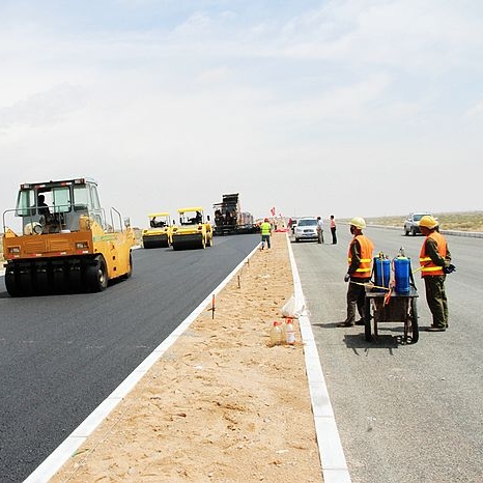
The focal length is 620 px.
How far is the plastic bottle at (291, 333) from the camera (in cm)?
853.1
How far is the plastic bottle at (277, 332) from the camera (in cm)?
859.4
